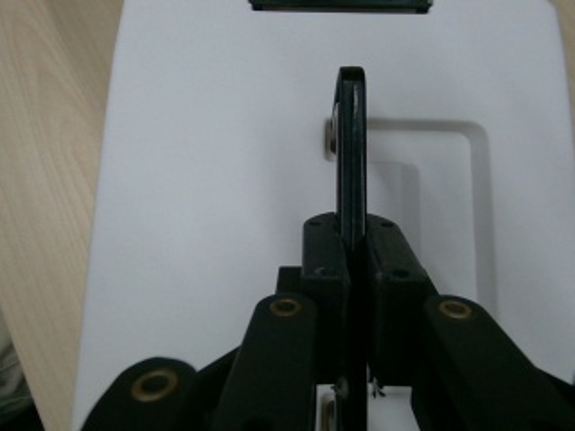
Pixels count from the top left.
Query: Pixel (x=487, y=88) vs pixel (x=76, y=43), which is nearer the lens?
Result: Pixel (x=487, y=88)
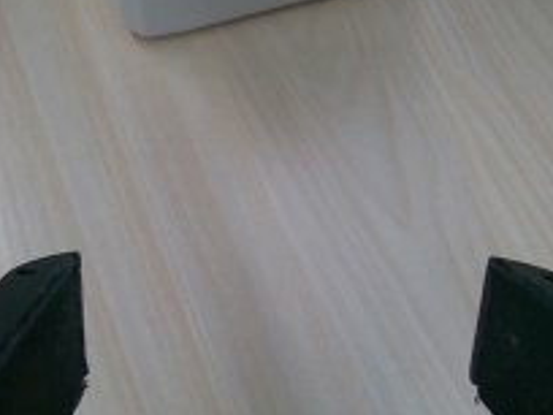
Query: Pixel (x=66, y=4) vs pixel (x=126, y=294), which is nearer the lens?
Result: Pixel (x=126, y=294)
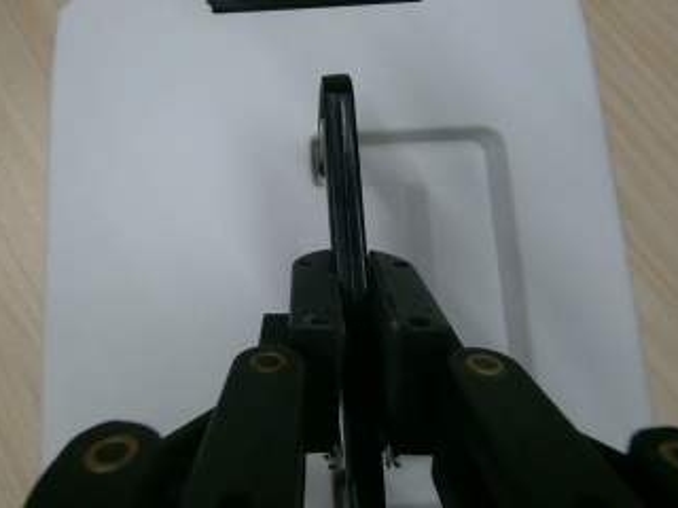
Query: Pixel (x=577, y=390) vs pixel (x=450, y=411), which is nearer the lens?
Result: Pixel (x=450, y=411)
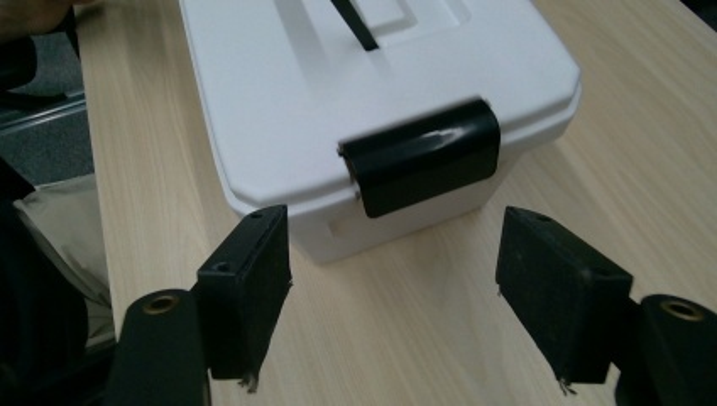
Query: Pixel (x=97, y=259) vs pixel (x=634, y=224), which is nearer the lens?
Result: Pixel (x=634, y=224)
